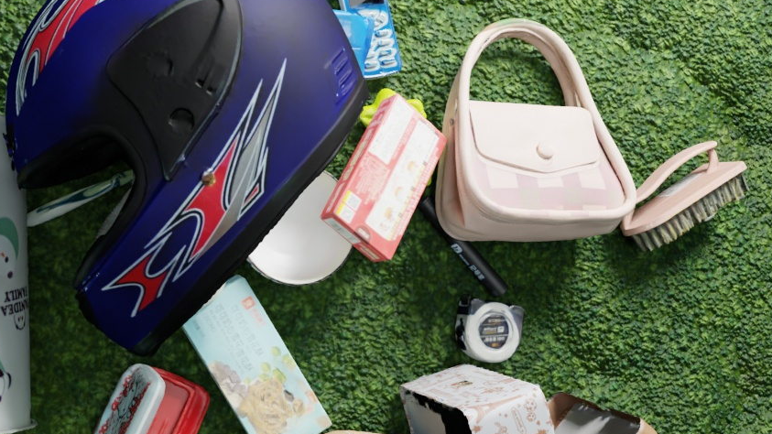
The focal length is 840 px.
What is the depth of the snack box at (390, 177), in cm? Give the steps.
Opposite edges: (421, 113), (352, 245)
Real size parallel to the image plane ≈ 14.4 cm
Size in pixels = √((421 - 352)² + (245 - 113)²) = 149 px
Depth = focal length · real size / size in pixels = 840 · 14.4 / 149 = 81.2 cm
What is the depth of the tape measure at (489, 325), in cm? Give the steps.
Opposite edges: (454, 329), (522, 329)
Real size parallel to the image plane ≈ 7.1 cm
Size in pixels = 522 - 454 = 68 px
Depth = focal length · real size / size in pixels = 840 · 7.1 / 68 = 87.7 cm
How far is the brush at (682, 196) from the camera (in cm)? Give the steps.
Opposite edges: (627, 236), (740, 161)
Real size parallel to the image plane ≈ 14.8 cm
Size in pixels = √((740 - 627)² + (236 - 161)²) = 136 px
Depth = focal length · real size / size in pixels = 840 · 14.8 / 136 = 91.4 cm
